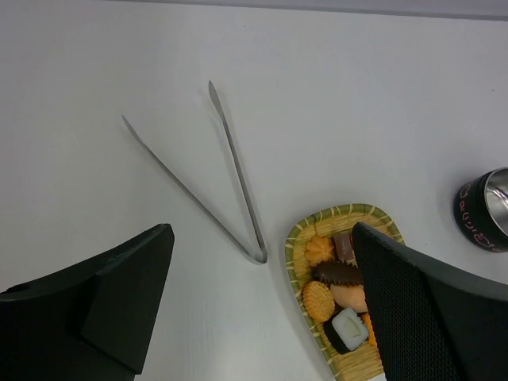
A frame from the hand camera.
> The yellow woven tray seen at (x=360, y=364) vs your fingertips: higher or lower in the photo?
lower
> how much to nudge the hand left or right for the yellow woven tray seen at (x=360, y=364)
4.8 in right
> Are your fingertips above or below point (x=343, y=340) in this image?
above
